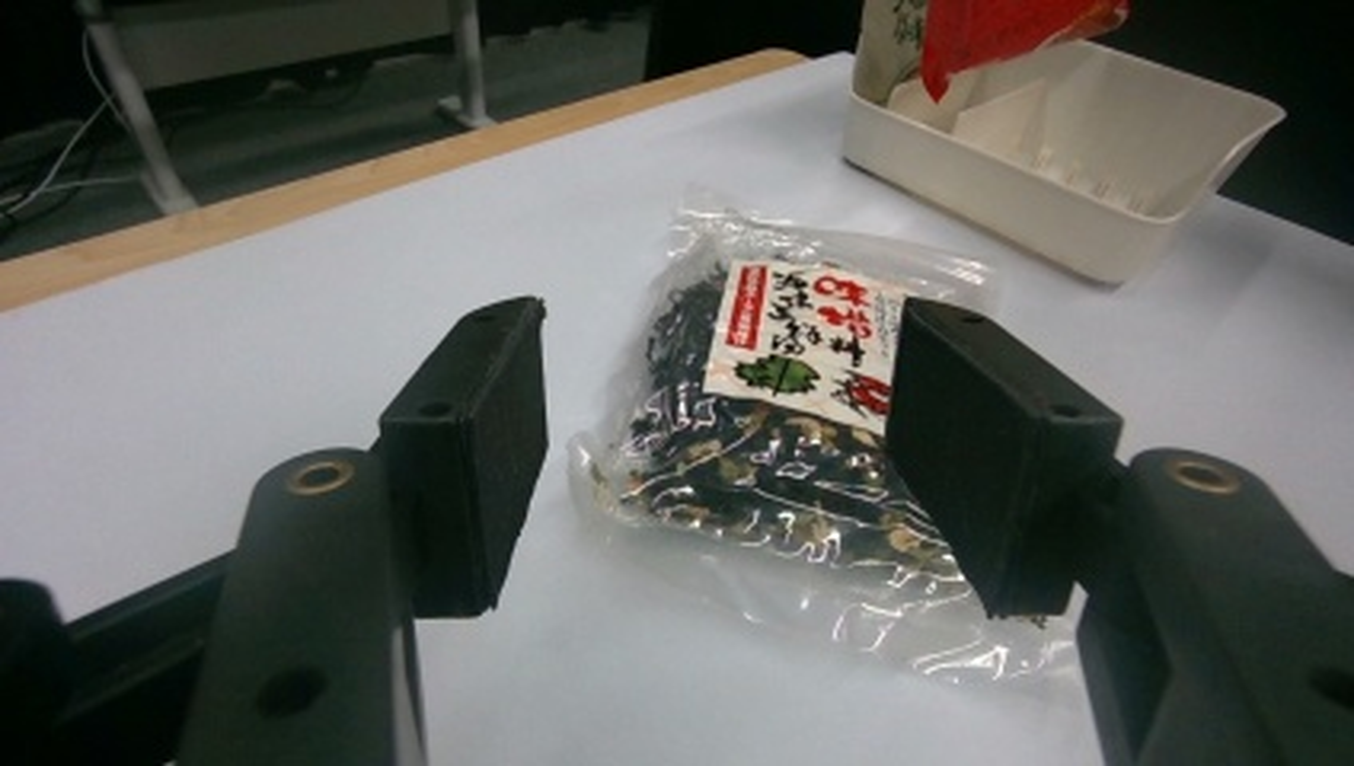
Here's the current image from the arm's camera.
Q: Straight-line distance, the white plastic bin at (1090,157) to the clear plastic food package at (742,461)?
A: 414mm.
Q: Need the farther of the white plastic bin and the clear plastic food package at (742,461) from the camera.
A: The white plastic bin.
